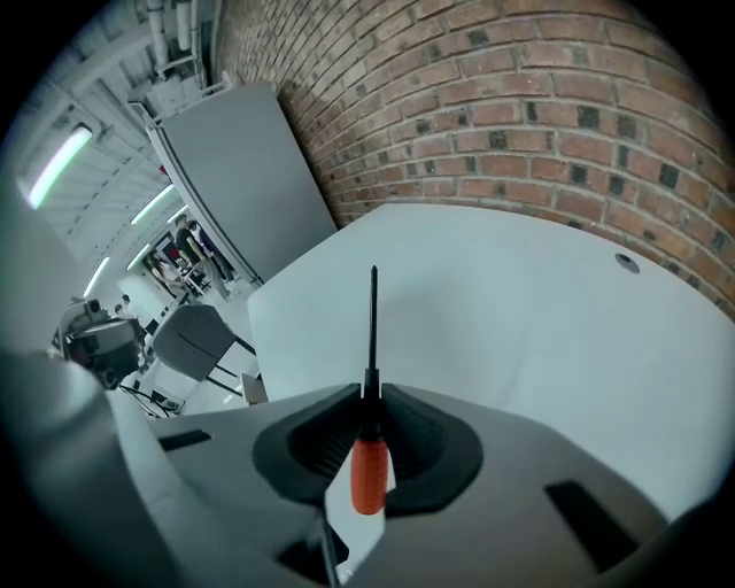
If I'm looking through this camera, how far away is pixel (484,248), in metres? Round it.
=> Roughly 0.28m
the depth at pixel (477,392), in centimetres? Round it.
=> Roughly 14cm
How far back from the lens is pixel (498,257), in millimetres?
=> Roughly 250mm
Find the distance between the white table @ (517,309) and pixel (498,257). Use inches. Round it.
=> Roughly 4in
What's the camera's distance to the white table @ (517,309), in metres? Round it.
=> Roughly 0.18m
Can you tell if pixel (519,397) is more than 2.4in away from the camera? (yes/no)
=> Yes
